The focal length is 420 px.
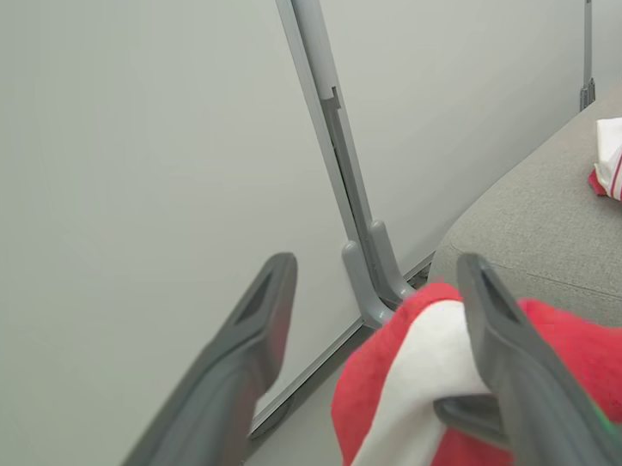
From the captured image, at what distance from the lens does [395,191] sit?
81.6 centimetres

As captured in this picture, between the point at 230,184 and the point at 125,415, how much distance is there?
0.328 m

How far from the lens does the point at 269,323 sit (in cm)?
8.8

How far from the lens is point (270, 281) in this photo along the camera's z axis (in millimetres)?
99

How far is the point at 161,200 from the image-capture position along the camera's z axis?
1.811 ft

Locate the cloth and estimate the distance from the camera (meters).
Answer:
[416,434], 0.109 meters

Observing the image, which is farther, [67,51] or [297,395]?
[297,395]

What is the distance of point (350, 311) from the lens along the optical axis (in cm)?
80.3

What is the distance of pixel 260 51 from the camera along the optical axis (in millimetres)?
591

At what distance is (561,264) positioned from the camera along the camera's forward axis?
0.382 m

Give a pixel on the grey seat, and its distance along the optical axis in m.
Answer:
(569, 240), 0.392 m

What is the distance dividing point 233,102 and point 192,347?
33.9cm

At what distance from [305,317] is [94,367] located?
0.312 metres

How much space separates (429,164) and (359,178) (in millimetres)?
206

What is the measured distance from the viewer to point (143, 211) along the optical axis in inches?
21.36

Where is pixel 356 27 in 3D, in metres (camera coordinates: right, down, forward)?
(0.075, -0.335, 0.678)

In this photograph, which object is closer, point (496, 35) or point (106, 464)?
point (106, 464)

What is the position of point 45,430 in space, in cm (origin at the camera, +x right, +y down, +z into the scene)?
(-29.9, 22.5, 52.1)
